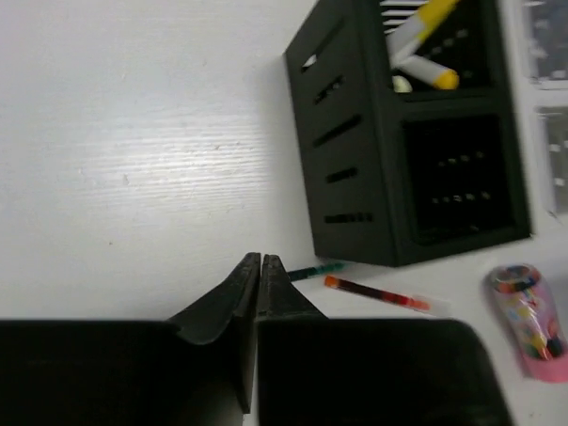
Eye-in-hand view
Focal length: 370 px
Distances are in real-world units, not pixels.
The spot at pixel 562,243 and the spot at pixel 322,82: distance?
364 millimetres
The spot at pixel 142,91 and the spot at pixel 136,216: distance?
104 millimetres
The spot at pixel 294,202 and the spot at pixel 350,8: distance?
163 millimetres
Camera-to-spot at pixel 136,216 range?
298 millimetres
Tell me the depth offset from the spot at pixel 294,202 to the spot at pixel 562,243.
98 millimetres
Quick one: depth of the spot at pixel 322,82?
280 millimetres
